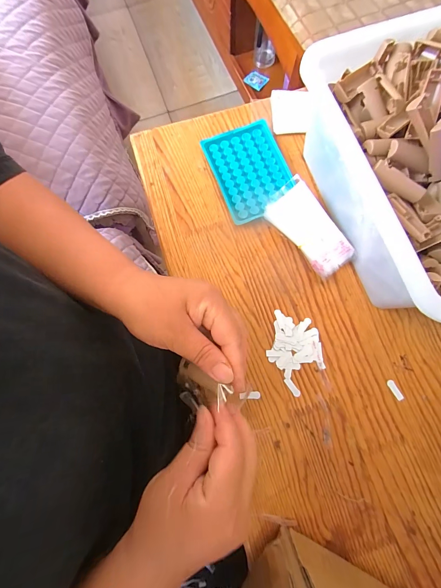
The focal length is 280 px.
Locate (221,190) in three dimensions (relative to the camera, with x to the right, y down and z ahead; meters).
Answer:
(0.001, -0.135, 0.360)

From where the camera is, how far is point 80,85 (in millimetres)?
611

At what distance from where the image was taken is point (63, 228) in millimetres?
248

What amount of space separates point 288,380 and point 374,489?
134 mm

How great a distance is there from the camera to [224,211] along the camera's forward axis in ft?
1.159

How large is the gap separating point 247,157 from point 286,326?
23.0 centimetres

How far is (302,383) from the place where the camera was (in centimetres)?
30.6

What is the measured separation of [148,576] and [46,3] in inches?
39.65

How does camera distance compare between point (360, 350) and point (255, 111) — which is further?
point (255, 111)

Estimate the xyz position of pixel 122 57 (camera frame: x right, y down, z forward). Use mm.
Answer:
(-405, -975, 1137)

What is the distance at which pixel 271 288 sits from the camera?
0.334 metres

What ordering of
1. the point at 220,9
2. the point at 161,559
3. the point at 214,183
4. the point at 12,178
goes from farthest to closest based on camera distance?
the point at 220,9 → the point at 214,183 → the point at 12,178 → the point at 161,559

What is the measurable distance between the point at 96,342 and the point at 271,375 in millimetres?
186

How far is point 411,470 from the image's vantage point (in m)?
0.285

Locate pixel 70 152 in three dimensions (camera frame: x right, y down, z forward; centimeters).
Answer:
(-28.1, -26.5, 51.7)

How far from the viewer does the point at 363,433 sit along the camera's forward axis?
29.5 cm

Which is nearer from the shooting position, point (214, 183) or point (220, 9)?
point (214, 183)

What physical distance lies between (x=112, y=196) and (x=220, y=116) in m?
0.277

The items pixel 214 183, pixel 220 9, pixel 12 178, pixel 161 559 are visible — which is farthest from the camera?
pixel 220 9

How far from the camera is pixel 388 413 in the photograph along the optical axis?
0.298m

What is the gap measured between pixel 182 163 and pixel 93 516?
401 mm

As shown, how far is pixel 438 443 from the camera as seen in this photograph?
29.0 cm
